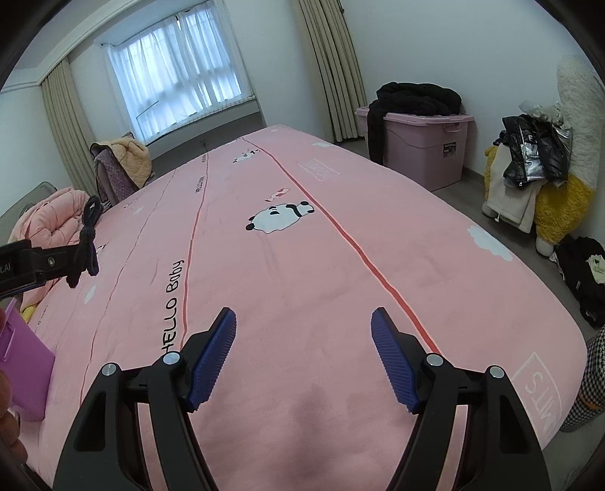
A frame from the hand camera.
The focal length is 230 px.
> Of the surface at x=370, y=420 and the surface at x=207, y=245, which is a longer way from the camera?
The surface at x=207, y=245
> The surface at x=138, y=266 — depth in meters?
About 0.436 m
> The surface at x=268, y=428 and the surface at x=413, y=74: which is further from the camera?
The surface at x=413, y=74
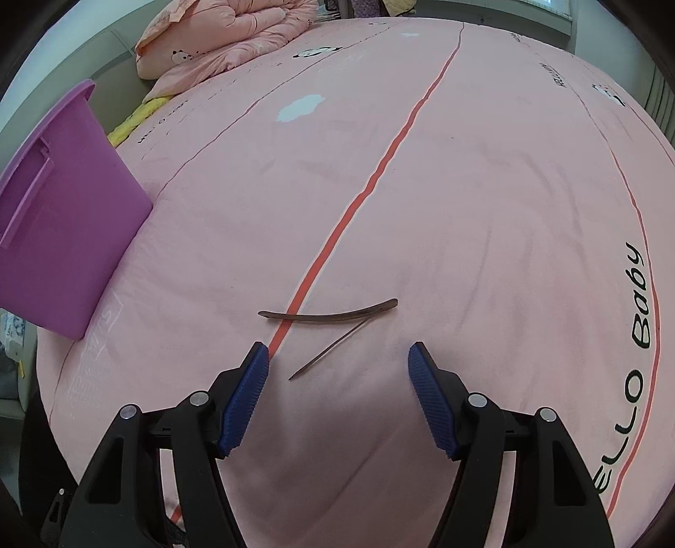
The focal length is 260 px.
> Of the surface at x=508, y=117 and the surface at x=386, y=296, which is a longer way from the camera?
The surface at x=508, y=117
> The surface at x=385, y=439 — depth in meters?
About 0.099 m
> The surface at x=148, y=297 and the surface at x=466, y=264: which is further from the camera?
The surface at x=148, y=297
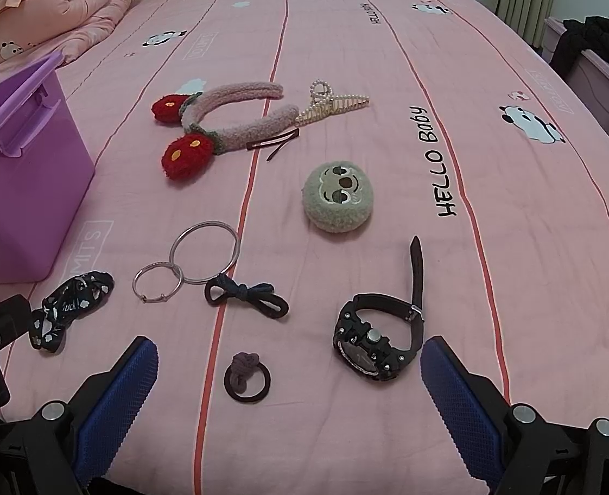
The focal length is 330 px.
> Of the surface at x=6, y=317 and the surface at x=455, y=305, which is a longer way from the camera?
The surface at x=455, y=305
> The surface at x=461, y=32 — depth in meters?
About 0.627 m
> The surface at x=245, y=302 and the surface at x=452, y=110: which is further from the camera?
The surface at x=452, y=110
